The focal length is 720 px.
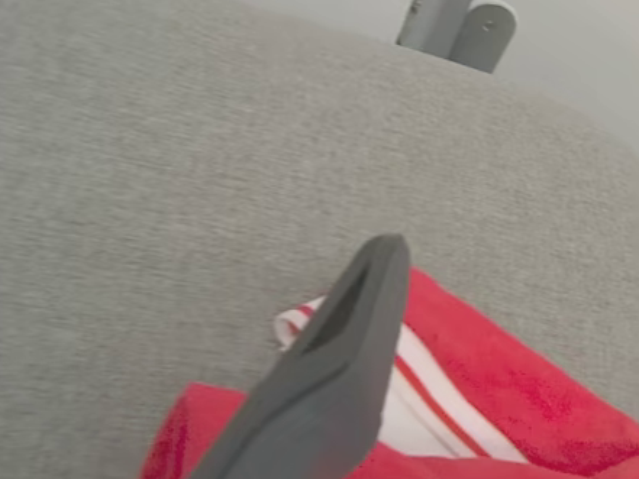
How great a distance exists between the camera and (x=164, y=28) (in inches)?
13.14

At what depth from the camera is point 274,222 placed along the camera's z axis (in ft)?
0.948

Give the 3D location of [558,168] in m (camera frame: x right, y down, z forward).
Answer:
(0.121, -0.035, 0.357)

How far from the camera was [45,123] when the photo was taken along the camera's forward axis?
288 millimetres

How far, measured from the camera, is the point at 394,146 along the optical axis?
0.328 metres

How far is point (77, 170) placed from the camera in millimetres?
280

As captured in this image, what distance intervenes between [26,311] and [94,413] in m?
0.037

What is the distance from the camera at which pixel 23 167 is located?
0.904 feet

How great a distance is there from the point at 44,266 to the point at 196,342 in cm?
5.1

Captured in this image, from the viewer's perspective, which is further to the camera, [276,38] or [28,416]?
[276,38]

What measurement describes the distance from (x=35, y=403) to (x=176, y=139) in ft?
0.348

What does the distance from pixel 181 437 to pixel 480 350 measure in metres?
0.117

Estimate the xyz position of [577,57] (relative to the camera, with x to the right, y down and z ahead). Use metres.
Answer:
(0.233, -0.167, 0.624)

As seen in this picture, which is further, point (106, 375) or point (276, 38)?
point (276, 38)

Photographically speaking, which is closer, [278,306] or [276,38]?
[278,306]

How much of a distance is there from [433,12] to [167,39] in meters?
0.313

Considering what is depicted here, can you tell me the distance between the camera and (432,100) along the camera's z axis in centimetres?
35.6

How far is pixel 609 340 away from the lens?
0.304 m

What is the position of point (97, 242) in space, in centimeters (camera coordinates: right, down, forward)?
(-6.9, 0.0, 26.7)

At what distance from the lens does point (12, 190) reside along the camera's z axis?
0.884 ft

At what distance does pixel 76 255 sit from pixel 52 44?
0.100 m
